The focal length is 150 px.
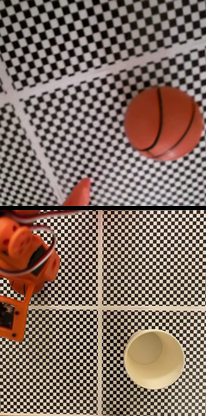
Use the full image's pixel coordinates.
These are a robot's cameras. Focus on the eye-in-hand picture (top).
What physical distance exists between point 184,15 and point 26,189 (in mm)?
250

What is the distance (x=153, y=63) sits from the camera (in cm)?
13.4

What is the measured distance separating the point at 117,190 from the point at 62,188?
6.9 centimetres

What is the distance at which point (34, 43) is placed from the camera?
0.435ft

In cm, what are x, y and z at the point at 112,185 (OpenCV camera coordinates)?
(1.1, 10.1, 18.5)

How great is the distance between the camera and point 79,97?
14.8 cm

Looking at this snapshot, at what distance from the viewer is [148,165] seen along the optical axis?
0.17m

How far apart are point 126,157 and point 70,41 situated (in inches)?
5.17

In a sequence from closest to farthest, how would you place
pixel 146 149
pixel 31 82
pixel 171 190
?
pixel 146 149, pixel 31 82, pixel 171 190

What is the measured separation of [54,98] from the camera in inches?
5.86

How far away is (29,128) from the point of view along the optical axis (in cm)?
16.1

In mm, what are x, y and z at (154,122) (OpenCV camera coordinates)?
(36, 13, 104)

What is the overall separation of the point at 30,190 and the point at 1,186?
35mm

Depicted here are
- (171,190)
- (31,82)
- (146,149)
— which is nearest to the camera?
(146,149)

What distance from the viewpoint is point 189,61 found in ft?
0.44

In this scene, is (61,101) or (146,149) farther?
(61,101)

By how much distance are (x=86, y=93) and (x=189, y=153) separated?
132mm

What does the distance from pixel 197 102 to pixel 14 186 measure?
0.23 meters

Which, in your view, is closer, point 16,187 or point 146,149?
point 146,149

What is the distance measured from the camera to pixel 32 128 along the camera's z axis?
0.16m

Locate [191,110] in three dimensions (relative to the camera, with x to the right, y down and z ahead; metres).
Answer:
(0.059, 0.005, 0.099)

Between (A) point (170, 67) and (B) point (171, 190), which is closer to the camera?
(A) point (170, 67)

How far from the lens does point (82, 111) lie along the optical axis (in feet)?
0.50
